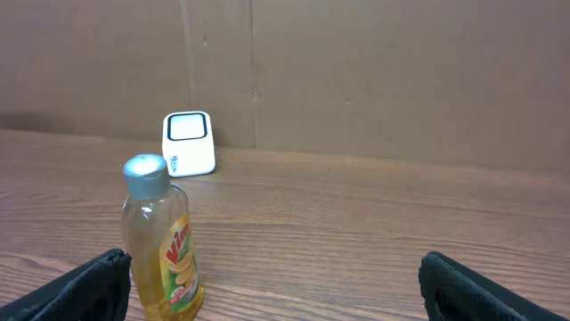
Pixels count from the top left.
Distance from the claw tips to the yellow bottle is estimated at 6 inches.
